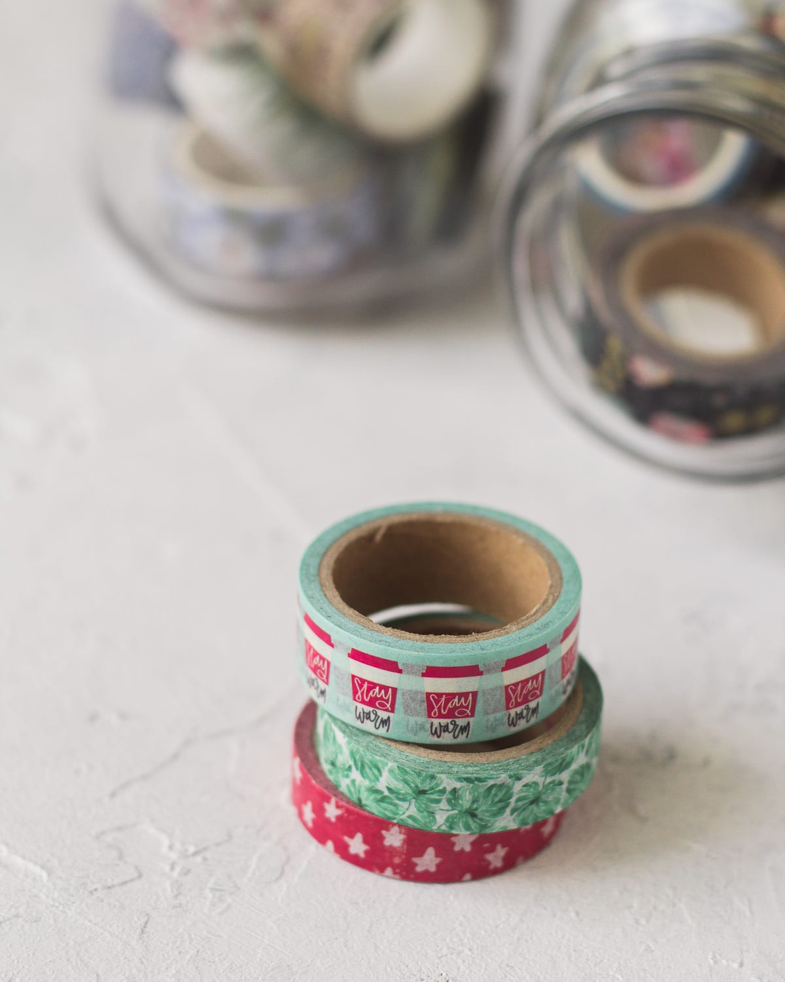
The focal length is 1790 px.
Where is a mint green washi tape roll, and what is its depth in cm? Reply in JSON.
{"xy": [470, 770], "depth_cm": 23.3}
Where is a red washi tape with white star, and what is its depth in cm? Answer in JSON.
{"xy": [394, 838], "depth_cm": 24.0}
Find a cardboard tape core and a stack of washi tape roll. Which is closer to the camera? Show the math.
Cardboard tape core: at (441, 569), depth ≈ 26.7 cm
Stack of washi tape roll: at (439, 692), depth ≈ 23.2 cm
Depths: 23.2 < 26.7
Answer: stack of washi tape roll
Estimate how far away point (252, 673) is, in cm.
28.1
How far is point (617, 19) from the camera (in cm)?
32.5
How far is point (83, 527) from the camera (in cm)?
31.9
